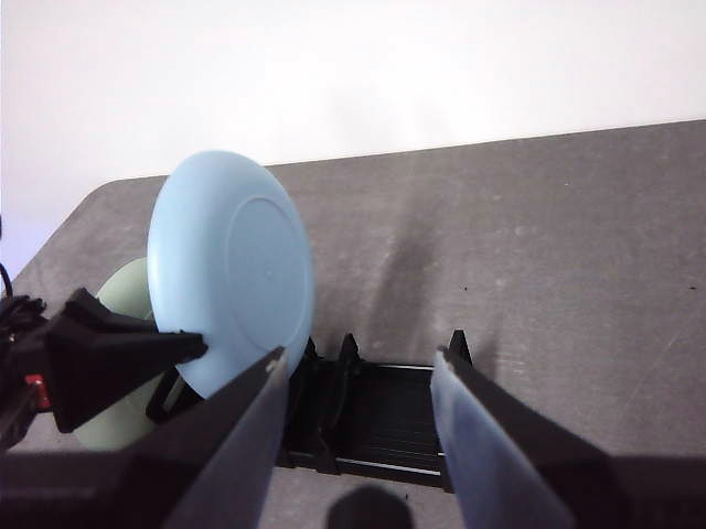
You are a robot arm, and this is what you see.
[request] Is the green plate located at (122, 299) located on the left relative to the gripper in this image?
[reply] Yes.
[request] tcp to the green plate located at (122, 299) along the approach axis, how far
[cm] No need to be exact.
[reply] 29 cm or so.
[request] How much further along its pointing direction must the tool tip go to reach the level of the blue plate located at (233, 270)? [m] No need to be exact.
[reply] That'd be 0.20 m.
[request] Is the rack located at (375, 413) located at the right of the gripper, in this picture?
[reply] Yes.
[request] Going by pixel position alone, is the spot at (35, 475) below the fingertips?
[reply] Yes.
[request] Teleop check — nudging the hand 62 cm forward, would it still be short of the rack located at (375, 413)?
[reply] No.
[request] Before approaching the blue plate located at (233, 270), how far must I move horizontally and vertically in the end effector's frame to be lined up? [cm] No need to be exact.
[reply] You'd move 9 cm left and 6 cm down.
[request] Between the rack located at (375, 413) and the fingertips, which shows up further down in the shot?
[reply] In the shot, the rack located at (375, 413) appears further down.
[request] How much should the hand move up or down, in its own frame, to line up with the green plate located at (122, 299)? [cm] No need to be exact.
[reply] Move 12 cm down.
